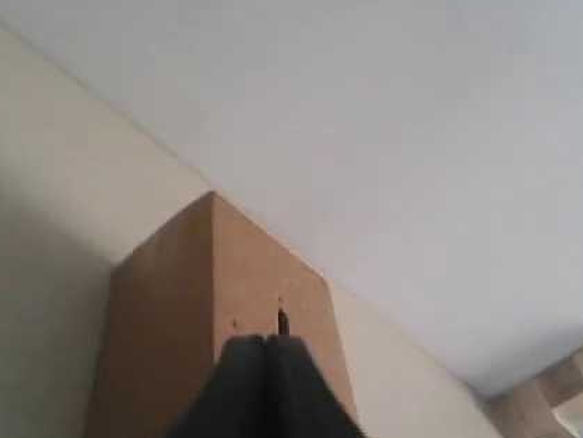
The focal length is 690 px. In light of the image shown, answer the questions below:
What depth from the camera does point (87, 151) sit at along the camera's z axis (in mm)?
595

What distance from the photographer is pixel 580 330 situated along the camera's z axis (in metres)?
0.979

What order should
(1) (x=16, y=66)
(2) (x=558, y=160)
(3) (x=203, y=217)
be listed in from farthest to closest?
1. (2) (x=558, y=160)
2. (1) (x=16, y=66)
3. (3) (x=203, y=217)

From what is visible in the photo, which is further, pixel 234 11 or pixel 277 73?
pixel 277 73

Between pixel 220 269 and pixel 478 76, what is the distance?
16.07 inches

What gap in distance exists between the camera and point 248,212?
788 mm

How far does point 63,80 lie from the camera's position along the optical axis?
643 millimetres

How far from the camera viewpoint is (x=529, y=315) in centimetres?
94.7

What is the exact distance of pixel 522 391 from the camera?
104.5 centimetres

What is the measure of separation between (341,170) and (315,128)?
64 millimetres

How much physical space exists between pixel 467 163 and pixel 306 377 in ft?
2.322

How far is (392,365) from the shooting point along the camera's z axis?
842 millimetres

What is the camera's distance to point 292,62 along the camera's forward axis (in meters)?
0.675

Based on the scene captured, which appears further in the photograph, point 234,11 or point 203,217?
point 234,11

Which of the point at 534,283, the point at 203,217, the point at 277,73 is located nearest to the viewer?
the point at 203,217

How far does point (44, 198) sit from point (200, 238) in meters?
0.140

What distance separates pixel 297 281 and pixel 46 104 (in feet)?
0.911

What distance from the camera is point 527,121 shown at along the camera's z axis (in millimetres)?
748

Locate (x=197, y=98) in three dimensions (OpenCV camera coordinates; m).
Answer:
(-0.095, -0.122, 0.690)

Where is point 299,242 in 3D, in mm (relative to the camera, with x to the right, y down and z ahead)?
(10, 28, 826)

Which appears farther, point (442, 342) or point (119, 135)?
point (442, 342)

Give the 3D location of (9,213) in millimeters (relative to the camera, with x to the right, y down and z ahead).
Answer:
(-193, -4, 466)

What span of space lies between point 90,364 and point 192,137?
334 mm
